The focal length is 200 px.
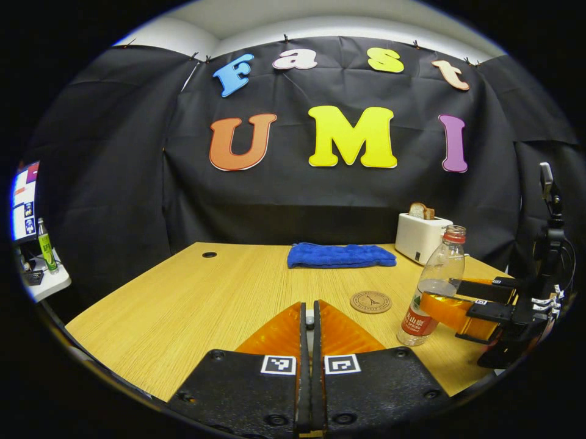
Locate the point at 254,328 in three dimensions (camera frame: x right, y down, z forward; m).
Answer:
(-0.068, 0.203, 0.272)

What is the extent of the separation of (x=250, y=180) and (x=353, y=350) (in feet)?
2.46

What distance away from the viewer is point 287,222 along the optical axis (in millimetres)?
744

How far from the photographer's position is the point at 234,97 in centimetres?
75.9

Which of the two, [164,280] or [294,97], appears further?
[294,97]

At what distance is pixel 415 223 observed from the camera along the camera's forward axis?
20.02 inches

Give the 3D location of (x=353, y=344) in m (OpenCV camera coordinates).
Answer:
(0.030, 0.075, 0.079)

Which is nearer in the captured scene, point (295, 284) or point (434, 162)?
point (295, 284)

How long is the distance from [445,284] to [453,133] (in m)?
0.82

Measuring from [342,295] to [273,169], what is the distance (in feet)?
1.88

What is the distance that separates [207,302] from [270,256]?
315mm

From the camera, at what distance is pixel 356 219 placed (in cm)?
70.1

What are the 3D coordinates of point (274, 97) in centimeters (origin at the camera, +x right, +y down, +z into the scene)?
(-9.9, -64.2, 73.6)

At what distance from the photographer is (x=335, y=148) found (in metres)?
0.69

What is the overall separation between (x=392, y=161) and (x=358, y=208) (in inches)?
10.01

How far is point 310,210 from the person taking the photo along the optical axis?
720 mm

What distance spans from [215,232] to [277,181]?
0.37 metres

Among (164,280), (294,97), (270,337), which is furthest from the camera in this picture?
(294,97)

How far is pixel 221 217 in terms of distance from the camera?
30.83 inches

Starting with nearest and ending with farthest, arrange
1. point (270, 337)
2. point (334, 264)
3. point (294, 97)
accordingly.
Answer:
point (270, 337) < point (334, 264) < point (294, 97)

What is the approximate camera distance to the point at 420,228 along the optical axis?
0.49m

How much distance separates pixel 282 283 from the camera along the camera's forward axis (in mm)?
440

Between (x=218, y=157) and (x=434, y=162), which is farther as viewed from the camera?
(x=218, y=157)
